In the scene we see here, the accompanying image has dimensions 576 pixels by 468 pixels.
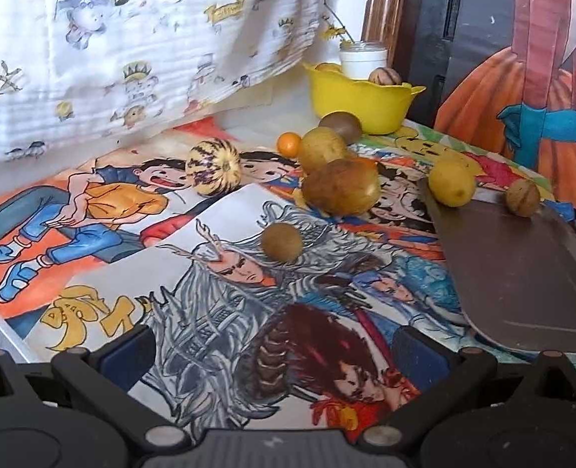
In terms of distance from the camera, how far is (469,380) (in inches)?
3.02

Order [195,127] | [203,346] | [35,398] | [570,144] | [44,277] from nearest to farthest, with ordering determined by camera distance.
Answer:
[35,398] → [203,346] → [44,277] → [195,127] → [570,144]

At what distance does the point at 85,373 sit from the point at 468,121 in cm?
99.6

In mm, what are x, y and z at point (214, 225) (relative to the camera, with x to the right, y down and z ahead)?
(-55, -7, 277)

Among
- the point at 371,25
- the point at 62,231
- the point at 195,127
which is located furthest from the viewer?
the point at 371,25

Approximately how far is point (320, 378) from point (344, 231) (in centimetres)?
16.7

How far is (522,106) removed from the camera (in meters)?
0.771

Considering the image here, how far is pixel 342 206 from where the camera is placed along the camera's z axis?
313 mm

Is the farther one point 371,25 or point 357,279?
point 371,25

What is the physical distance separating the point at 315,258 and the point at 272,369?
11.8cm

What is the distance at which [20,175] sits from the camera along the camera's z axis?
0.263 m

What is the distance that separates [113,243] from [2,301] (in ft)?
0.302

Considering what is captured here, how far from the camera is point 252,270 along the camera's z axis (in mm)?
241

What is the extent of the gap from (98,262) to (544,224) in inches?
19.10

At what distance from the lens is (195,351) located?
0.165 metres

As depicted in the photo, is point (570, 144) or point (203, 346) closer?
point (203, 346)

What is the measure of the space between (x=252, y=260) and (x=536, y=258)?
288 mm

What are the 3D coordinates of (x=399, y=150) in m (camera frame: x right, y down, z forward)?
(0.182, -0.135, 0.574)

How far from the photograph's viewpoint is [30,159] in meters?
0.266

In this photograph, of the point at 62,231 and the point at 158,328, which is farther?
the point at 62,231

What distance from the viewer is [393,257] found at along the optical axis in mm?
281

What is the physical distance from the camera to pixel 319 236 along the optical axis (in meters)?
0.292

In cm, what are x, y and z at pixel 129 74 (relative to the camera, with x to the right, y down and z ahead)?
(-14.0, -14.2, 28.6)
